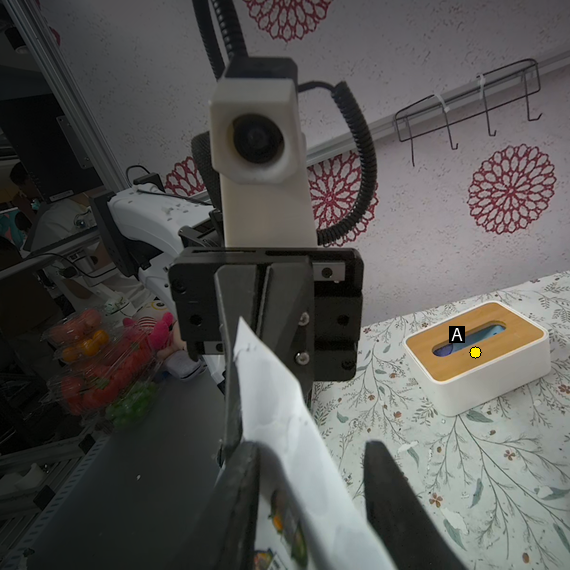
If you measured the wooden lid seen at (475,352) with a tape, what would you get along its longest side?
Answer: around 17 cm
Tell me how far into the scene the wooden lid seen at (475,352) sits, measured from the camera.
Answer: About 47 cm.
